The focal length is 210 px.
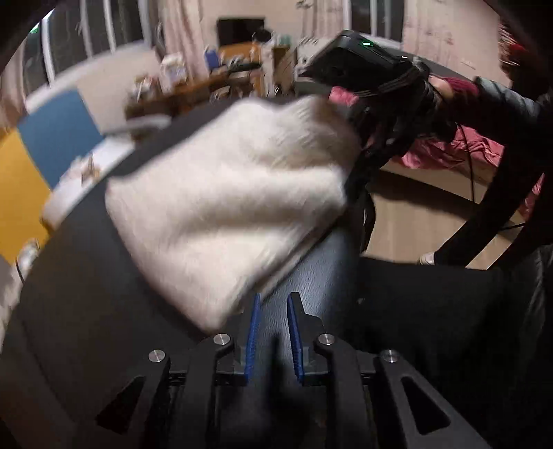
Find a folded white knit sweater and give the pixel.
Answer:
[224, 193]

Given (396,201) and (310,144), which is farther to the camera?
(396,201)

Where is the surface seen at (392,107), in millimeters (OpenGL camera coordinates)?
(101, 111, -129)

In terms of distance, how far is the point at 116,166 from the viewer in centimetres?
41.6

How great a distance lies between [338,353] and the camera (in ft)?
0.22

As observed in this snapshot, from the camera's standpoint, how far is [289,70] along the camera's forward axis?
201.6 centimetres

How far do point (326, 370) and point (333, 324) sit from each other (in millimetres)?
115

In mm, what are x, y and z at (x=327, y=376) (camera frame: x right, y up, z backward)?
(20, -47, -62)

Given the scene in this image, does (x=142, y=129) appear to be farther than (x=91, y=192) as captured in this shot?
Yes

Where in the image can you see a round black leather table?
(86, 276)

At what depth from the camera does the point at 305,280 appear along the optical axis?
0.20 meters

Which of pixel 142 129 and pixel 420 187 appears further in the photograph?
pixel 420 187

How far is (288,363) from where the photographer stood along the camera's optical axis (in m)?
0.15

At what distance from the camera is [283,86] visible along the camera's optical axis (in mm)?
2085

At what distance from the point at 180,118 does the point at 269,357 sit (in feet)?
2.31

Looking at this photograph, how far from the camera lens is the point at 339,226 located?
0.23m

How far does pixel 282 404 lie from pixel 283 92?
2.79 meters

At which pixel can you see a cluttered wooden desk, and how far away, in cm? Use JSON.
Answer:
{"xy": [207, 86], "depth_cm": 98.5}

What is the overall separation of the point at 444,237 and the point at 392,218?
0.33 m

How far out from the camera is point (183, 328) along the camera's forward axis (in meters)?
0.18
